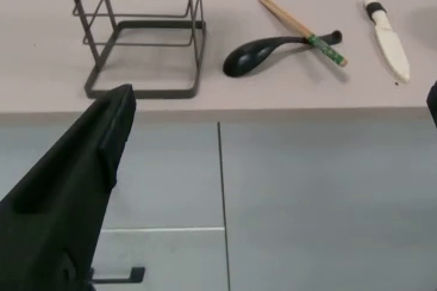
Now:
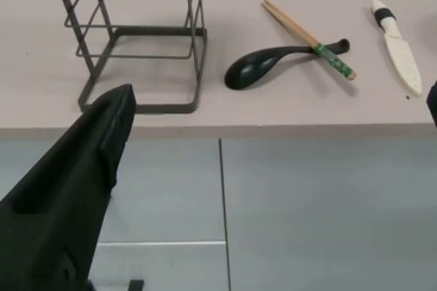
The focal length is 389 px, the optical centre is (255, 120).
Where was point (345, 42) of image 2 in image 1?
[338, 33]
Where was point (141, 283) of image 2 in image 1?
[142, 270]
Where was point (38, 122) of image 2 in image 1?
[47, 106]
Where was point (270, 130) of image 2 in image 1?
[267, 113]
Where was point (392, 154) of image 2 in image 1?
[382, 138]
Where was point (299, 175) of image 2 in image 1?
[294, 159]
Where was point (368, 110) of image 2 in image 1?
[359, 95]
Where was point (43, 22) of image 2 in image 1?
[48, 16]
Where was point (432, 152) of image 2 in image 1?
[421, 135]
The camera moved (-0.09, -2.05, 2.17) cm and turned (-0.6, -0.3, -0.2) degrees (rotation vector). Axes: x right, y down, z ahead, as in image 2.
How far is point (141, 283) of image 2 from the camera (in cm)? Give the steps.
In image 1: (142, 270)
Lens distortion: small
With the camera's turn undone = (142, 270) rotated by (0.6, 0.3, 0.2) degrees = (144, 265)
Disparity in y = 265 - 283 = -18 px
Pixels from centre = 265 - 120 = 145 px
Depth = (focal length · move down - pixels from centre · move ahead) / disparity = (389 · (-2.05) - 145 · 2.17) / (-18) = (-797.45 - 314.65) / (-18) = -1112.1 / (-18) = 61.8 cm
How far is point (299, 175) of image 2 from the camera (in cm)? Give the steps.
In image 1: (294, 159)
Lens distortion: small
With the camera's turn undone = (294, 159) rotated by (0.6, 0.3, 0.2) degrees = (296, 155)
Disparity in y = 155 - 175 = -20 px
Pixels from centre = 155 - 120 = 35 px
Depth = (focal length · move down - pixels from centre · move ahead) / disparity = (389 · (-2.05) - 35 · 2.17) / (-20) = (-797.45 - 75.95) / (-20) = -873.4 / (-20) = 43.7 cm
